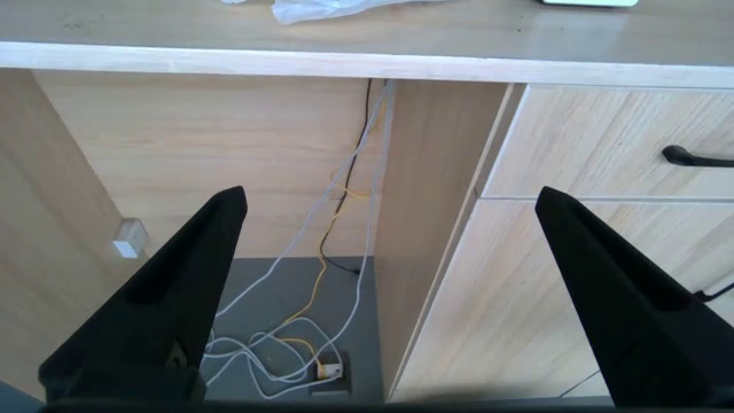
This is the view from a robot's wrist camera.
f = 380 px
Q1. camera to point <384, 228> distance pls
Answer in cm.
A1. 103.7 cm

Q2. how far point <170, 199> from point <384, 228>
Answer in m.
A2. 0.608 m

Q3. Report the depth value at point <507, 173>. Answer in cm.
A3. 32.1 cm

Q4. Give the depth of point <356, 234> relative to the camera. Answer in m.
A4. 1.219 m

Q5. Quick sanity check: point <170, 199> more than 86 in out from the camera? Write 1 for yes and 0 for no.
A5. 0

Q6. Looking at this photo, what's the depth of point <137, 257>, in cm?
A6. 114.5 cm

